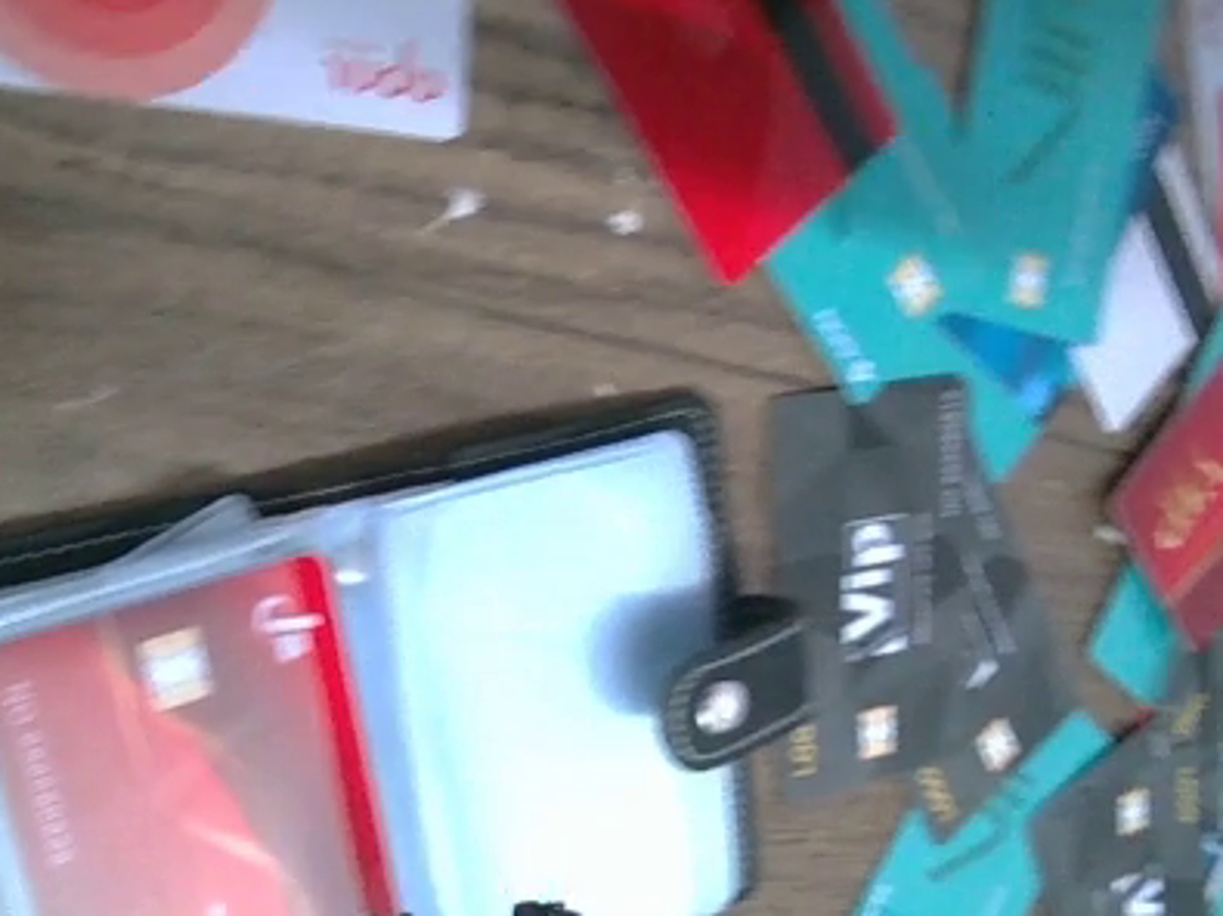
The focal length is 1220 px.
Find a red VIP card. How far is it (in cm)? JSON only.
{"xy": [171, 734], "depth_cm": 17.7}
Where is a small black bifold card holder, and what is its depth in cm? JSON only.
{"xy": [735, 694], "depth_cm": 21.2}
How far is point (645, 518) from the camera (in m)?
0.22
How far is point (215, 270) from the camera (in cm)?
18.6
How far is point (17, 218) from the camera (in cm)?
17.2
